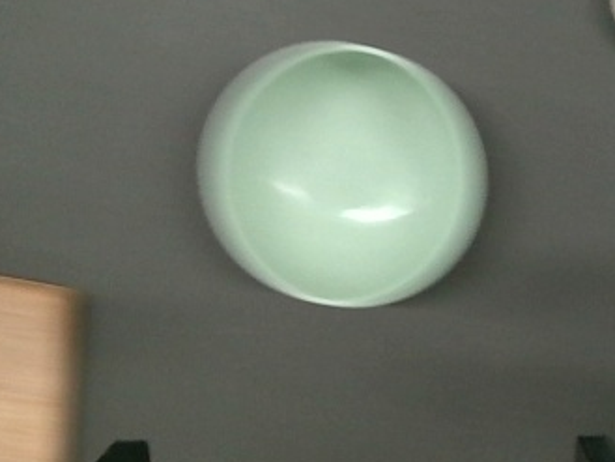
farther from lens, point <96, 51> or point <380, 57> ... point <96, 51>
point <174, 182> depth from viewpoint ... 44 centimetres
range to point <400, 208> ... 41 centimetres
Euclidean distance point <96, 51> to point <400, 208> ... 20 centimetres
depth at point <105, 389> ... 48 centimetres
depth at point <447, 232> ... 38 centimetres
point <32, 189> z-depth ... 46 centimetres
